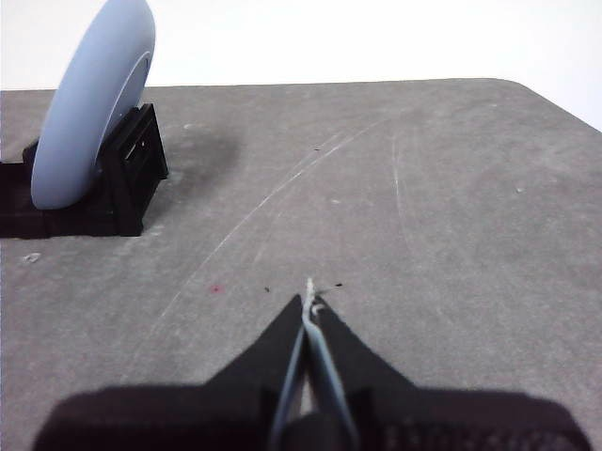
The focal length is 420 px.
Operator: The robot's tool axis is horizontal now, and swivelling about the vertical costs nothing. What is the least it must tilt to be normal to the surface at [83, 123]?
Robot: 19 deg.
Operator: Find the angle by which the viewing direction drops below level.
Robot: 34 deg.
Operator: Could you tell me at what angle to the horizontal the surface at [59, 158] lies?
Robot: 68 deg.
